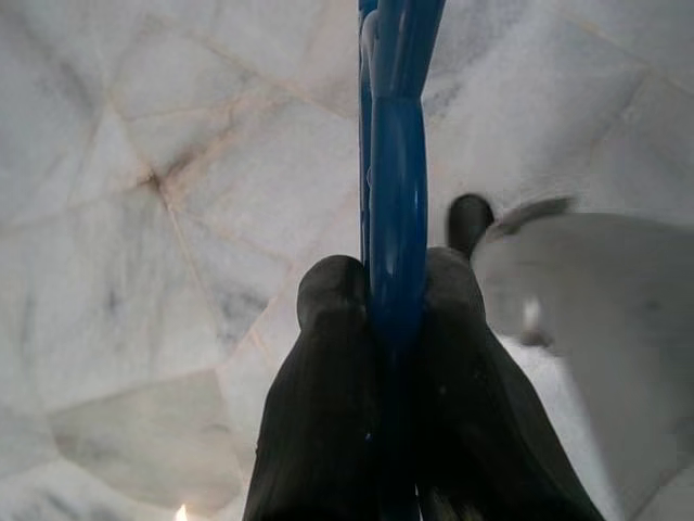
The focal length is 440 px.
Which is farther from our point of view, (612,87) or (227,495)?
(227,495)

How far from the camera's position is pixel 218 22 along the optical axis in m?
0.609

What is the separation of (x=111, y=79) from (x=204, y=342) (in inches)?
16.88

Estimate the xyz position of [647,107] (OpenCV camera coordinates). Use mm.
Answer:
(391, -206, 557)

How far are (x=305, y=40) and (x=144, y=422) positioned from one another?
66.7 cm

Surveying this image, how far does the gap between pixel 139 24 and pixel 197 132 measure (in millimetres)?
178

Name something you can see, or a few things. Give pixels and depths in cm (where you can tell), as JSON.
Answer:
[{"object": "blue hanger", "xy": [397, 162]}, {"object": "marble floor", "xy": [164, 217], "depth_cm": 67.4}]

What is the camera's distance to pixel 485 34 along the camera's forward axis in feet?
1.852

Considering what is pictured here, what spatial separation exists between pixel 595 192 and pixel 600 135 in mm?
75

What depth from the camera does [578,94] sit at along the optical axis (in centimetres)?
56.3

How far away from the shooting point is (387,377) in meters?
0.071

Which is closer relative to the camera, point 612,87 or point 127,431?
point 612,87

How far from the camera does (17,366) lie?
0.769 m

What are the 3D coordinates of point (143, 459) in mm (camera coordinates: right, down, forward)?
(-357, 339, 755)

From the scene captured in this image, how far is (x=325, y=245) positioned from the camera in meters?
0.641

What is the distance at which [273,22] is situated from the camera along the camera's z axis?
0.598 meters

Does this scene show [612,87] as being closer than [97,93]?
Yes

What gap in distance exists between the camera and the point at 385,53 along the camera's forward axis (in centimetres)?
6.4
